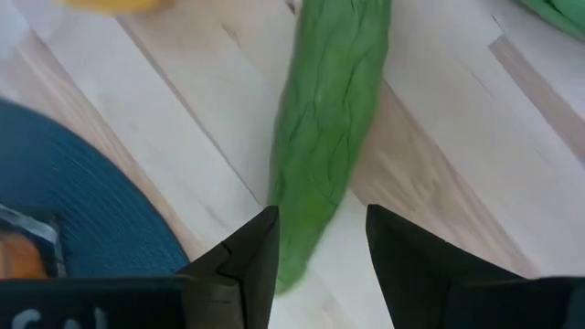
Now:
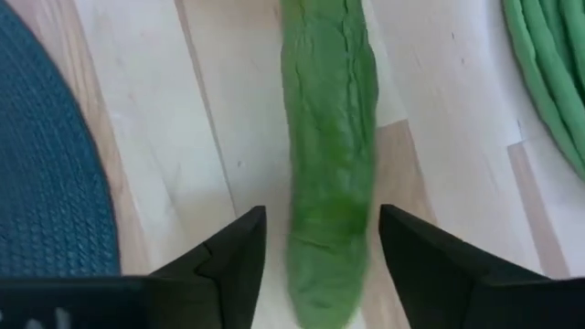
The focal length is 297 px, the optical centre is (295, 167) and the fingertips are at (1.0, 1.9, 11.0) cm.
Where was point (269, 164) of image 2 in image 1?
[270, 155]
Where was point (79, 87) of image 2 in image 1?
[114, 156]
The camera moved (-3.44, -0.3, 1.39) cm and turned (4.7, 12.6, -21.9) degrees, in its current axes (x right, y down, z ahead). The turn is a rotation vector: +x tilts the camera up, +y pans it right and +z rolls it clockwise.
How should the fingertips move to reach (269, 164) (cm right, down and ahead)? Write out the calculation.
Match in image 1: (270, 155)
Lens distortion: small
Corrected for the turn = (270, 155) rotated by (-4.7, -12.6, 21.9) degrees = (206, 157)
Disparity in x = 206 - 269 = -63 px
Pixels from centre = 206 - 295 = -89 px
Depth = (focal length * move right - pixels from centre * move ahead) / disparity = (297 * (-3.44) - (-89) * 1.39) / (-63) = (-1021.68 - (-123.71)) / (-63) = -897.97 / (-63) = 14.3 cm
Right of the camera = (x - centre x) * depth / focal length = (269 - 295) * 14.3 / 297 = -1.3 cm
Down from the camera = (y - centre y) * depth / focal length = (164 - 167) * 14.3 / 297 = -0.1 cm
From the fingertips = (right, down, depth) - fingertips = (-1.3, -0.1, 14.3) - (1.0, 1.9, 11.0) = (-2.3, -2.0, 3.3) cm
Would the fingertips close on that exact spot? no
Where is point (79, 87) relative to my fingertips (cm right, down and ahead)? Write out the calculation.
Match in image 1: (114, 156)
Lens distortion: small
Corrected for the turn = (114, 156) rotated by (-4.7, -12.6, 21.9) degrees = (30, 88)
Disparity in x = 30 - 79 = -49 px
Pixels from centre = 30 - 295 = -265 px
Depth = (focal length * move right - pixels from centre * move ahead) / disparity = (297 * (-3.44) - (-265) * 1.39) / (-49) = (-1021.68 - (-368.35)) / (-49) = -653.33 / (-49) = 13.3 cm
Right of the camera = (x - centre x) * depth / focal length = (79 - 295) * 13.3 / 297 = -9.7 cm
Down from the camera = (y - centre y) * depth / focal length = (87 - 167) * 13.3 / 297 = -3.6 cm
From the fingertips = (right, down, depth) - fingertips = (-9.7, -3.6, 13.3) - (1.0, 1.9, 11.0) = (-10.7, -5.5, 2.3) cm
Would the fingertips close on that exact spot? no
